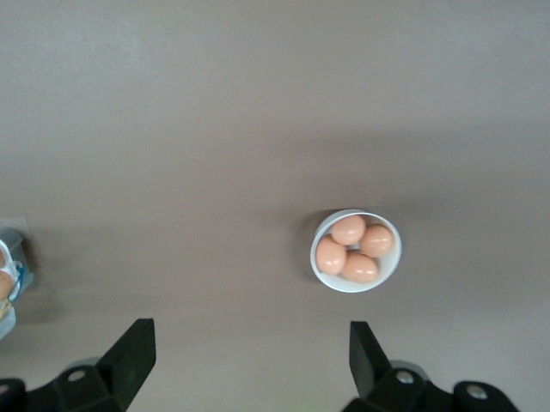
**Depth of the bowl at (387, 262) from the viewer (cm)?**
Around 45.9 centimeters.

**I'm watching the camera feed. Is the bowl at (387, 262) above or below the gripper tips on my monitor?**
Above.

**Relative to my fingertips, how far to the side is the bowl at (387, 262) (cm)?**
16.5 centimeters right.

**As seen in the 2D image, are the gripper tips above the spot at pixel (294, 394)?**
Yep.

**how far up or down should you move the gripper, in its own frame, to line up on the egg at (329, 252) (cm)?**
3.1 centimeters down.

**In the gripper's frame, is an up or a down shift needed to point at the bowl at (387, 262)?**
Down.

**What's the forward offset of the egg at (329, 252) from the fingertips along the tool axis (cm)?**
Around 27.0 centimeters.

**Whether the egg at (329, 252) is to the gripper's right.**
Yep.

